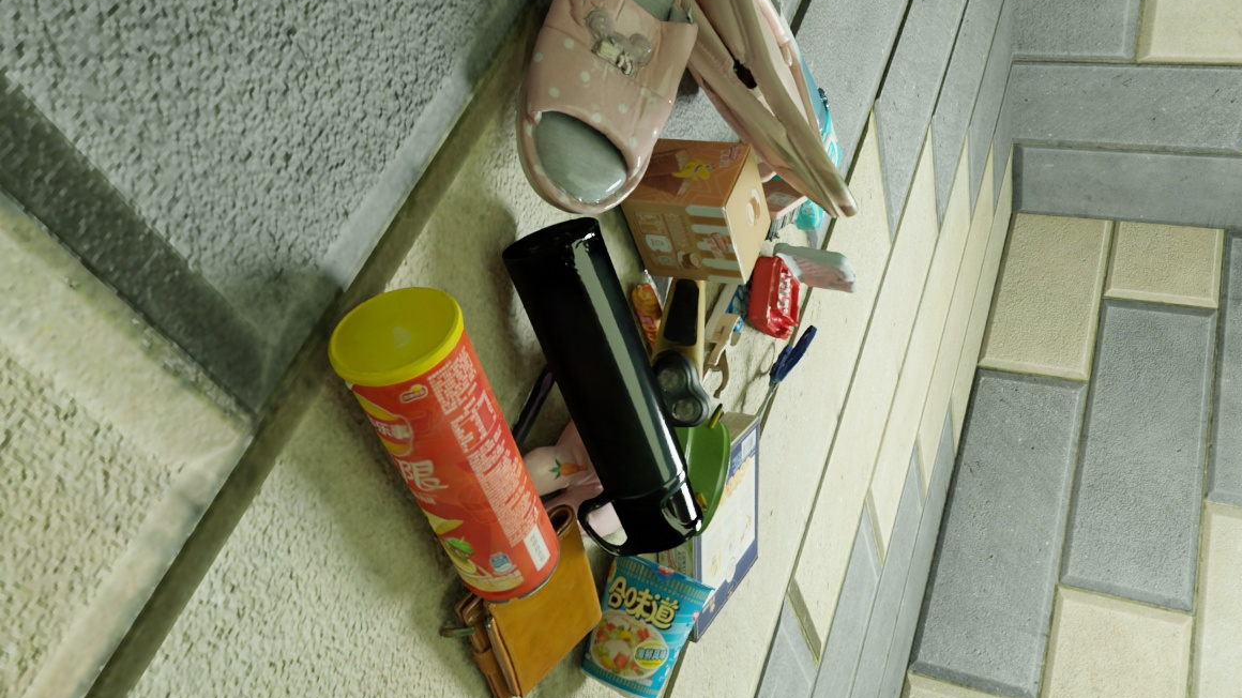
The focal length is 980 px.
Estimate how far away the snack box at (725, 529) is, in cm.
103.6
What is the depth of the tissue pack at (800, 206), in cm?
116.9
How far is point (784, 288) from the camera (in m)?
1.048
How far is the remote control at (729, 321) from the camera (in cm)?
102.8
